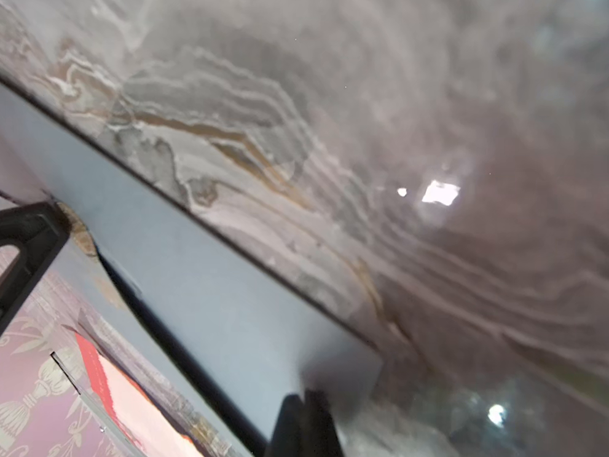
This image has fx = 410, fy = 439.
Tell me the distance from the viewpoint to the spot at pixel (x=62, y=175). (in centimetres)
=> 12.6 cm
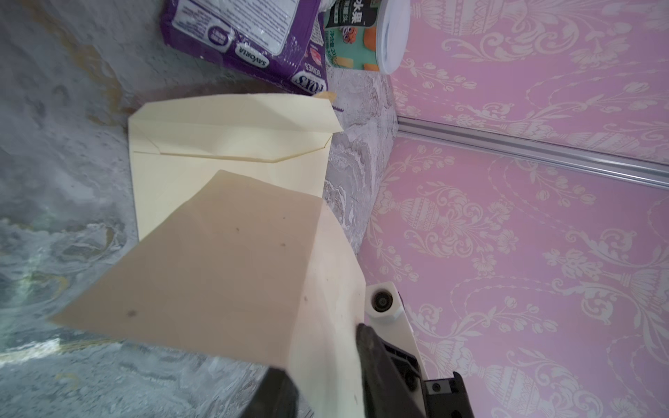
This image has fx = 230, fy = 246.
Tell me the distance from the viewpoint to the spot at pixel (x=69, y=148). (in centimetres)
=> 10.6 cm
